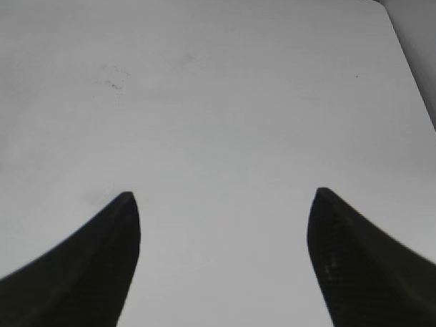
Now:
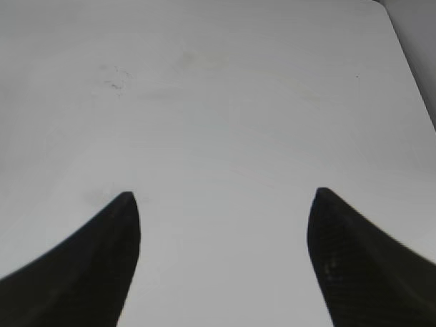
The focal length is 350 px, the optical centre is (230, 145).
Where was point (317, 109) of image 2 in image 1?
[317, 109]
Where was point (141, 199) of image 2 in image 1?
[142, 199]
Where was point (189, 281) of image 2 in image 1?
[189, 281]
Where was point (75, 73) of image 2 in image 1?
[74, 73]
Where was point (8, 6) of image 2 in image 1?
[8, 6]
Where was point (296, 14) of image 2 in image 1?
[295, 14]
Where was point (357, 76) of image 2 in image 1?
[356, 75]
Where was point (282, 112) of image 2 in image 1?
[282, 112]
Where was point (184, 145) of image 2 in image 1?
[184, 145]
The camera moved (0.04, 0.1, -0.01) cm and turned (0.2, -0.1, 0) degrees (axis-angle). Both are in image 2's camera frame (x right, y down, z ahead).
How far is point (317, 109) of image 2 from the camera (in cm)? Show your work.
Match in image 1: (317, 109)
Lens distortion: small
With the camera's turn undone = (317, 109) rotated by (-0.2, 0.1, 0) degrees = (318, 110)
Shift in x = 318 - 317 = 1 px, too small to triangulate
Depth ~ 44.4 cm
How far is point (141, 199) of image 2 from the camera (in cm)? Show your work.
Match in image 1: (142, 199)
Lens distortion: small
With the camera's turn undone = (142, 199) rotated by (-0.2, 0.1, 0) degrees = (143, 200)
Shift in x = 143 - 141 = 2 px, too small to triangulate
Depth ~ 34.7 cm
